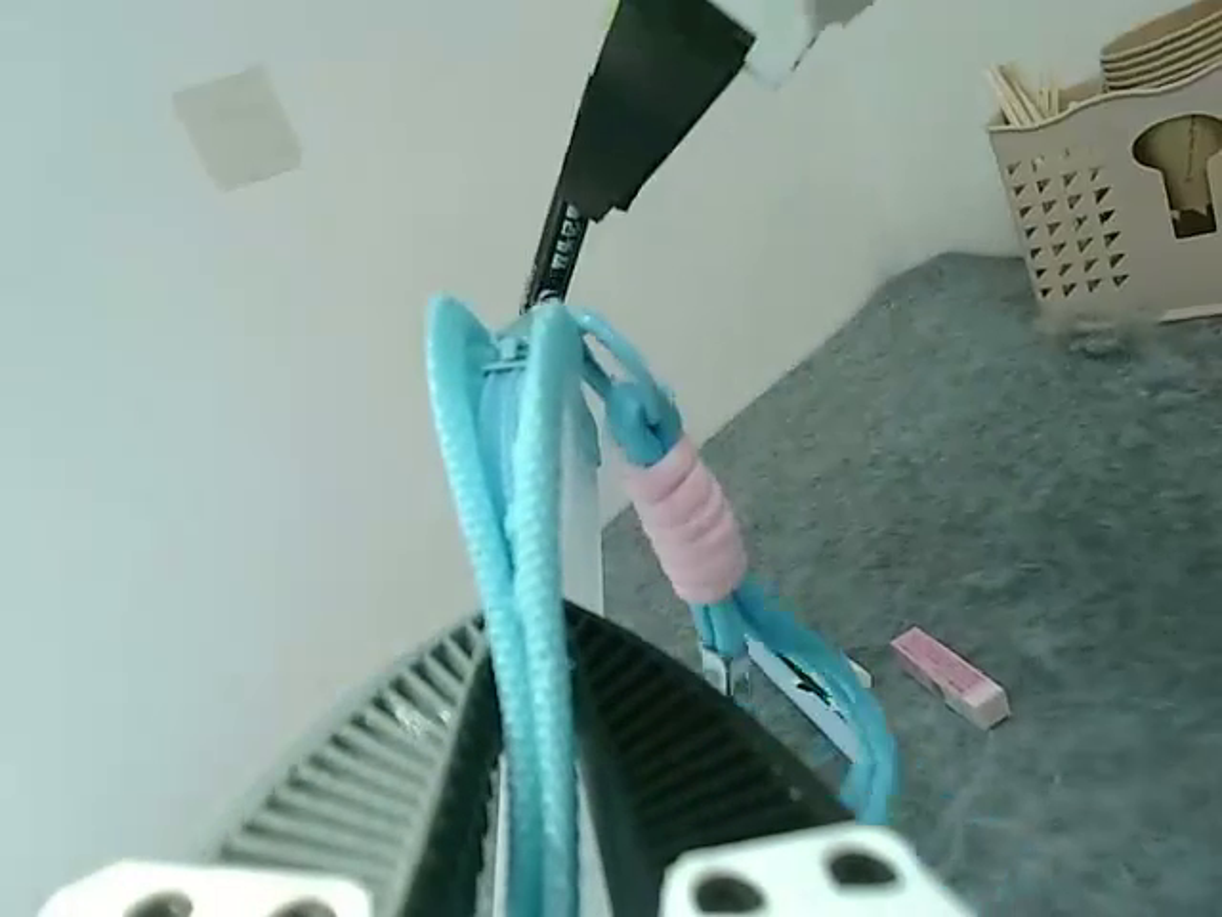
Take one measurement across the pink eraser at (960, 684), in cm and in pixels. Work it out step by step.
True size ≈ 6.0 cm
Endpoints: (896, 638), (1006, 718)
Apparent size = √((1006 − 896)² + (718 − 638)²) = 136 px
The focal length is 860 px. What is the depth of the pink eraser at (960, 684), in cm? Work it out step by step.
Distance from the camera = focal length × true size / apparent size = 860 × 6.0 / 136 = 37.9 cm
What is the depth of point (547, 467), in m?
0.110
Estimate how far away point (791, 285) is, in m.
0.742
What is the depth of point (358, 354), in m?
0.549
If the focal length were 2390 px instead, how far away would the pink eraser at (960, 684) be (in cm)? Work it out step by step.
Distance from the camera = focal length × true size / apparent size = 2390 × 6.0 / 136 = 105.4 cm
